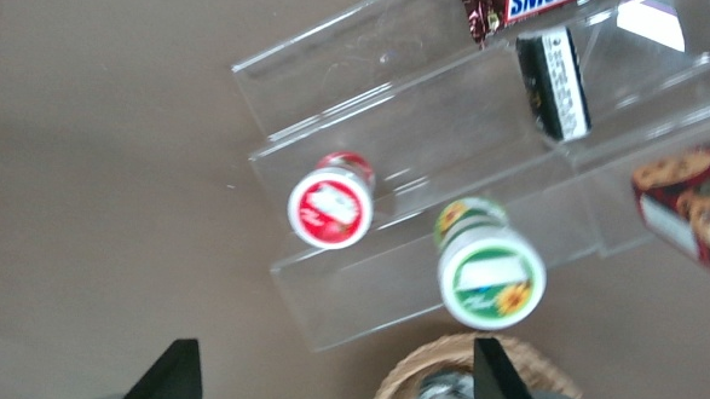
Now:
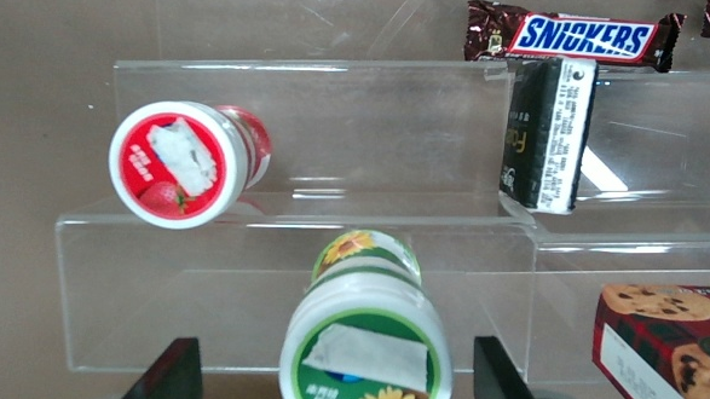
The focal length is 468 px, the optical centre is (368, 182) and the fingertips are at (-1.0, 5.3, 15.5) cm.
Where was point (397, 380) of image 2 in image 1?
[510, 279]
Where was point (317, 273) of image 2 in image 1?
[440, 239]
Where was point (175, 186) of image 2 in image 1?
[337, 222]
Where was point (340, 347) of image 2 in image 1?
[473, 274]
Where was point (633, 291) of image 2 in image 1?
[652, 167]
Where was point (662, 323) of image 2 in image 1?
[670, 185]
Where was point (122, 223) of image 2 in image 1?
[313, 255]
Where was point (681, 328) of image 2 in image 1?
[682, 184]
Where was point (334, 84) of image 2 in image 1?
[393, 108]
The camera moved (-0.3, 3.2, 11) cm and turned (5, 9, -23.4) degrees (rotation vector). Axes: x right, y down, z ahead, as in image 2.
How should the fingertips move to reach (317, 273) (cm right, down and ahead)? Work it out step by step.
Match in image 1: (440, 239)
Lens distortion: small
Without the rotation = (440, 239) rotated by (-5, -9, 23.4) degrees = (331, 289)
Disparity in y = 289 - 273 = 16 px
Pixels from centre = 289 - 182 = 107 px
Depth = (focal length · move down - pixels from centre · move ahead) / disparity = (468 · 3.2 - 107 · 11) / 16 = (1497.6 - 1177) / 16 = 320.6 / 16 = 20.0 cm
Right of the camera = (x - centre x) · depth / focal length = (317 - 368) · 20.0 / 468 = -2.2 cm
Down from the camera = (y - centre y) · depth / focal length = (273 - 182) · 20.0 / 468 = 3.9 cm
From the fingertips = (right, down, depth) - fingertips = (-2.2, 3.9, 20.0) - (-1.0, 5.3, 15.5) = (-1.2, -1.4, 4.5) cm
Between the fingers? no
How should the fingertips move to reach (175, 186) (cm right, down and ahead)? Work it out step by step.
Match in image 1: (337, 222)
Lens distortion: small
Without the rotation = (337, 222) rotated by (-5, -9, 23.4) degrees = (241, 233)
Disparity in x = 241 - 175 = 66 px
Pixels from centre = 241 - 368 = -127 px
Depth = (focal length · move right - pixels from centre · move ahead) / disparity = (468 · (-0.3) - (-127) · 11) / 66 = (-140.4 - (-1397)) / 66 = 1256.6 / 66 = 19.0 cm
Right of the camera = (x - centre x) · depth / focal length = (175 - 368) · 19.0 / 468 = -7.8 cm
Down from the camera = (y - centre y) · depth / focal length = (186 - 182) · 19.0 / 468 = 0.2 cm
From the fingertips = (right, down, depth) - fingertips = (-7.8, 0.2, 19.0) - (-1.0, 5.3, 15.5) = (-6.8, -5.1, 3.5) cm
Between the fingers? no
